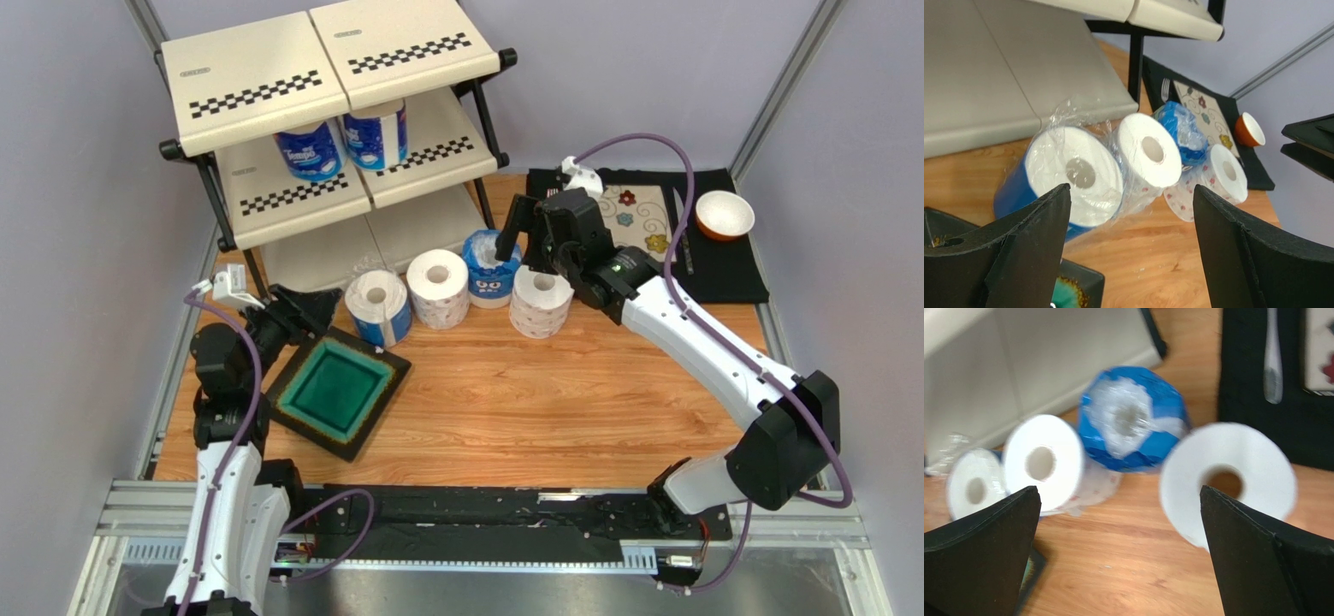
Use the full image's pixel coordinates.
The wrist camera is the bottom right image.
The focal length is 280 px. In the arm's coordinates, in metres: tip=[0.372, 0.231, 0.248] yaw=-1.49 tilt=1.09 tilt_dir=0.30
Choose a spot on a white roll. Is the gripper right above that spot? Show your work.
White roll: at (1228, 481)
Spot straight below the gripper: (1167, 497)
Gap right in the picture ≈ 0.053 m
Gap up in the picture ≈ 0.014 m
Picture right, in the arm's axes = (cos(yaw), sin(yaw)) = (cos(-1.49), sin(-1.49)) = (0.081, -0.997)
Picture up, in the arm's axes = (-sin(yaw), cos(yaw)) = (0.997, 0.081)
Move = gap right * picture right + gap up * picture up = 0.053 * (0.081, -0.997) + 0.014 * (0.997, 0.081) = (0.018, -0.052) m
Target = tip + move = (0.372, 0.231) + (0.018, -0.052) = (0.390, 0.179) m
Length of the move = sqrt(0.018^2 + (-0.052)^2) = 0.055 m
Lined up (within 0.02 m)? 0.055 >= 0.02, so no
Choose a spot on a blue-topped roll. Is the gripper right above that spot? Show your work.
Blue-topped roll: at (1132, 421)
Spot straight below the gripper: (1167, 497)
Gap right in the picture ≈ -0.028 m
Gap up in the picture ≈ 0.074 m
Picture right, in the arm's axes = (cos(yaw), sin(yaw)) = (cos(-1.49), sin(-1.49)) = (0.081, -0.997)
Picture up, in the arm's axes = (-sin(yaw), cos(yaw)) = (0.997, 0.081)
Move = gap right * picture right + gap up * picture up = -0.028 * (0.081, -0.997) + 0.074 * (0.997, 0.081) = (0.072, 0.034) m
Target = tip + move = (0.372, 0.231) + (0.072, 0.034) = (0.444, 0.265) m
Length of the move = sqrt(0.072^2 + 0.034^2) = 0.080 m
Lined up (within 0.02 m)? 0.080 >= 0.02, so no
